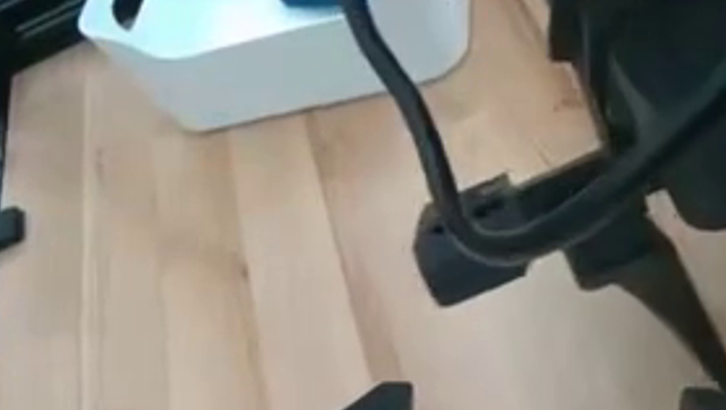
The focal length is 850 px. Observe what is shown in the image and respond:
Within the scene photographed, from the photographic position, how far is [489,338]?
344mm

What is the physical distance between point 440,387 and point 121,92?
0.331m

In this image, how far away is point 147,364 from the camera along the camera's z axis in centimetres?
41.2

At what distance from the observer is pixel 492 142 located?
41.5 centimetres

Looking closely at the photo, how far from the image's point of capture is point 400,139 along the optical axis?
0.442m

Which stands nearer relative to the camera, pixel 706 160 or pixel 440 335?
pixel 706 160

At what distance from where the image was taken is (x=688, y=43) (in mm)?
192

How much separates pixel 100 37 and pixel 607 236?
1.057 feet

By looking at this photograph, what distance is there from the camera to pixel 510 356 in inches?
13.17

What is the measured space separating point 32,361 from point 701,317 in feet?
1.102

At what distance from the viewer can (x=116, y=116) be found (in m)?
0.559

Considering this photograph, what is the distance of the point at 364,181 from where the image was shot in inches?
17.04

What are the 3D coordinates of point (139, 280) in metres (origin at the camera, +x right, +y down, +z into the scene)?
(-0.112, 0.040, 0.452)

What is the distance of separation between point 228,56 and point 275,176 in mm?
65

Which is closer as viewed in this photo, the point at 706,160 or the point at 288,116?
the point at 706,160

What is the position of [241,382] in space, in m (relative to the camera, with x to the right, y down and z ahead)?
(-0.053, 0.079, 0.382)

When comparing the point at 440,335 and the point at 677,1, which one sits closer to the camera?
the point at 677,1

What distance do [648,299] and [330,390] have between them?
16.1 cm

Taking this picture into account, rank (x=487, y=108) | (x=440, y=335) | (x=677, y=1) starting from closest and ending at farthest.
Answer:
(x=677, y=1), (x=440, y=335), (x=487, y=108)

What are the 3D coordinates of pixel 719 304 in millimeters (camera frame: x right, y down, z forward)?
(137, 38, 310)

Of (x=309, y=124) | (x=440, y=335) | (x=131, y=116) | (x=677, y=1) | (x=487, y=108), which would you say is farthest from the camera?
(x=131, y=116)

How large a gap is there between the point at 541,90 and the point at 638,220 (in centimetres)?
20.5

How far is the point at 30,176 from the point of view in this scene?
553mm
